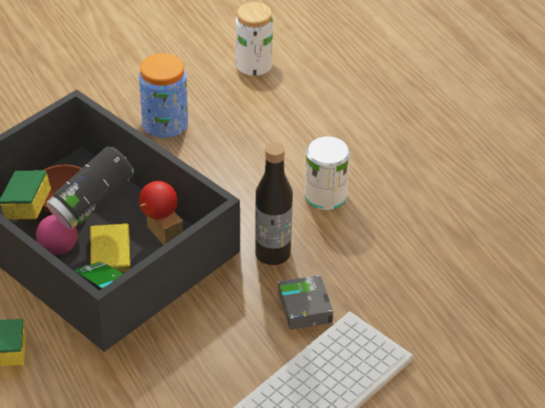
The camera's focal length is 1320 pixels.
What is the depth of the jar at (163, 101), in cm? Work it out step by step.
Real size ≈ 15.1 cm
Opposite edges: (161, 53), (165, 136)
Size in pixels = sqrt((165 - 161)^2 + (136 - 53)^2) = 83 px
Distance = focal length * real size / size in pixels = 1320 * 15.1 / 83 = 240.1 cm
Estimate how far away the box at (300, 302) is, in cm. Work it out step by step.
Real size ≈ 7.4 cm
Opposite edges: (282, 306), (328, 298)
Size in pixels = sqrt((328 - 282)^2 + (306 - 298)^2) = 47 px
Distance = focal length * real size / size in pixels = 1320 * 7.4 / 47 = 207.8 cm
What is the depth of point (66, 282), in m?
2.007
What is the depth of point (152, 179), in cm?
225.7
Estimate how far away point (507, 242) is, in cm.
222.5
